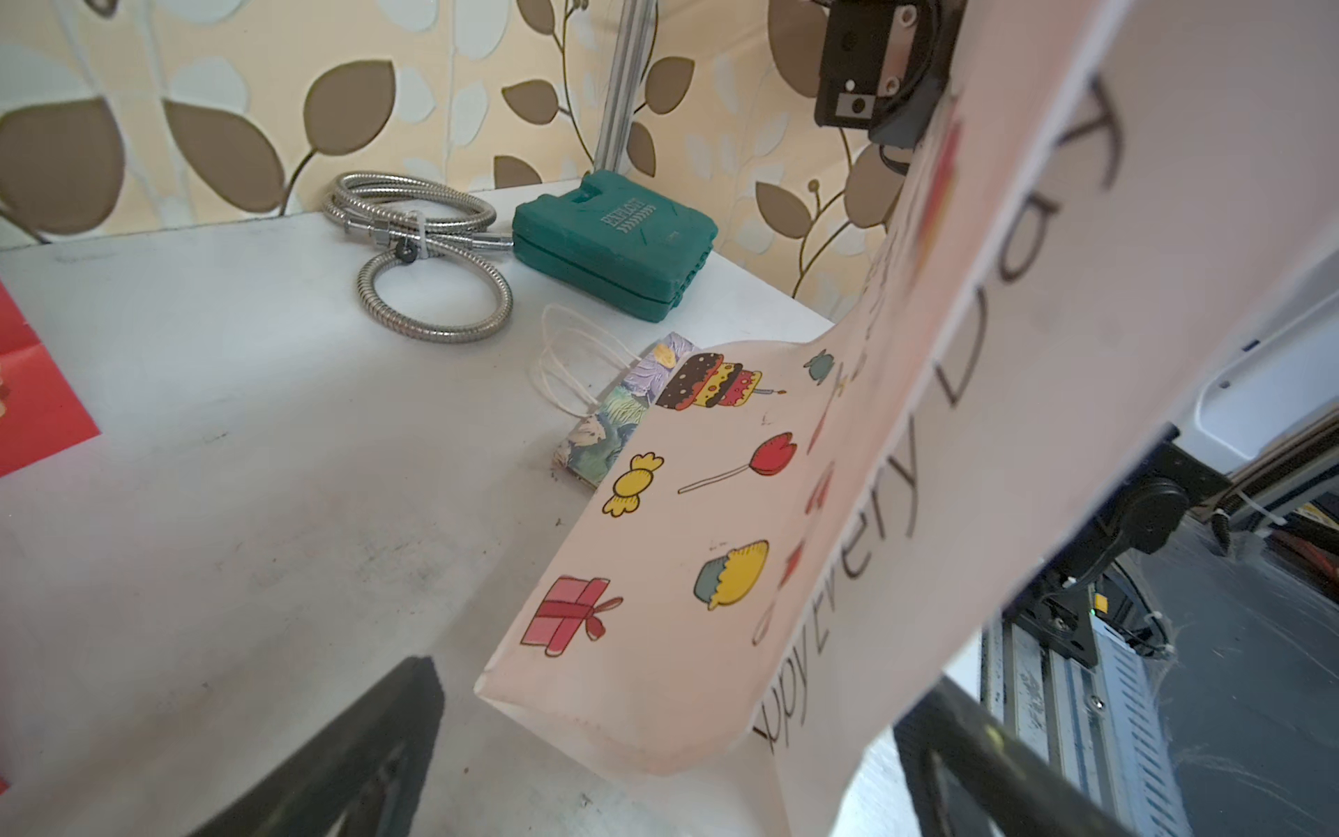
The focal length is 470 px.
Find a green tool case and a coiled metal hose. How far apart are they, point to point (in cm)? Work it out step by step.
Green tool case: pixel (611, 236), depth ≈ 51.4 cm
Coiled metal hose: pixel (448, 236), depth ≈ 47.1 cm
Offset in the image plane ≈ 15.9 cm
Depth offset = 51.4 - 47.1 = 4.3 cm
Total distance = √(offset in the image plane² + depth offset²) = √(15.9² + 4.3²) = 16.5 cm
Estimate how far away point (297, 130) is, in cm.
45.1
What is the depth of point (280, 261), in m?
0.403
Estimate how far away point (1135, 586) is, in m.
0.441
